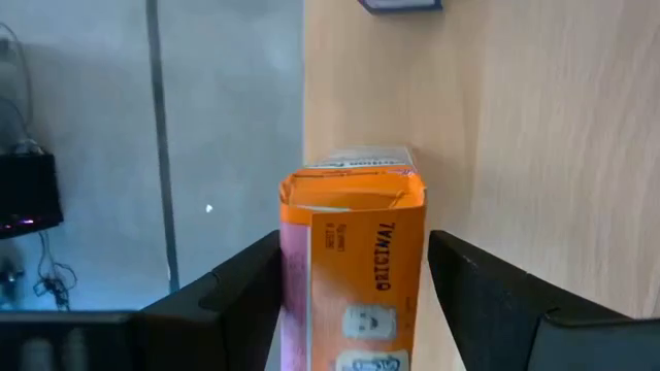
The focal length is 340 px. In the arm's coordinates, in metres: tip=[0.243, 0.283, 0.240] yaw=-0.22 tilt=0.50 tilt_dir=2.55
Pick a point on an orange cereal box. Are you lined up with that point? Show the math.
Orange cereal box: pixel (356, 278)
Spot straight below the gripper: (363, 246)
Offset right in the image ≈ 0.009 m, ignoring height (the point only appears left of the landing spot because of the viewpoint)
Offset up in the image ≈ 0.002 m
Image right, in the arm's axes = (cos(yaw), sin(yaw)) = (cos(-0.22), sin(-0.22)) = (0.976, -0.218)
Image up, in the arm's axes = (-sin(yaw), cos(yaw)) = (0.218, 0.976)
Move = offset right × image right + offset up × image up = 0.009 × (0.976, -0.218) + 0.002 × (0.218, 0.976) = (0.009, 0.000) m
New position = tip + move = (0.243, 0.283) + (0.009, 0.000) = (0.252, 0.283) m
Distance to move = √(0.009² + 0.000²) = 0.009 m
Lined up (within 0.02 m)? 0.009 < 0.02, so yes
